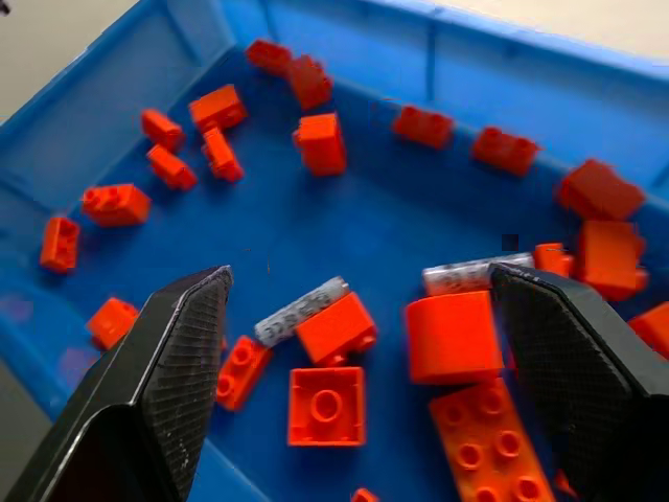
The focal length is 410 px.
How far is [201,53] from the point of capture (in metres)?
0.29

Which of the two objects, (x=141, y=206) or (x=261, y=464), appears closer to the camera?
(x=261, y=464)

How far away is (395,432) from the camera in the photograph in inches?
6.53

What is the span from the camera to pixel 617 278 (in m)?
0.15

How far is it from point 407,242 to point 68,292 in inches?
7.50

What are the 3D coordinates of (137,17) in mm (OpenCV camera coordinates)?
(-121, -148, 259)

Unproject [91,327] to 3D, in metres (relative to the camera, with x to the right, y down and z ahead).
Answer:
(-0.115, 0.038, 0.198)

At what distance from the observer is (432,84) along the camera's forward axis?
0.20 m

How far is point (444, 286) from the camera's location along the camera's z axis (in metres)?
0.16

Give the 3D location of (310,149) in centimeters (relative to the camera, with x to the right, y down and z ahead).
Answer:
(-0.9, -5.2, 21.2)

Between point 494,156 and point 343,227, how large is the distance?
81 mm

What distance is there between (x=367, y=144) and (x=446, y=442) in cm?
15.3

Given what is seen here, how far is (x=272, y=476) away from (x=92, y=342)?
0.11 meters

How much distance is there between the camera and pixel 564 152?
18.5 centimetres

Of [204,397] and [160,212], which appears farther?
[160,212]

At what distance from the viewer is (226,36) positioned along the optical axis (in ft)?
0.93

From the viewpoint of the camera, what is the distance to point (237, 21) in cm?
27.1

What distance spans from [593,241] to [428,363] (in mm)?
86

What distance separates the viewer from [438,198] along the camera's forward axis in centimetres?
20.6

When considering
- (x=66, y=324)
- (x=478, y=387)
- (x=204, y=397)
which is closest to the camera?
(x=204, y=397)

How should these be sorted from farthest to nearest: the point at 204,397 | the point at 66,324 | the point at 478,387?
1. the point at 66,324
2. the point at 478,387
3. the point at 204,397

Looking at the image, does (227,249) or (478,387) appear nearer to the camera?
(478,387)
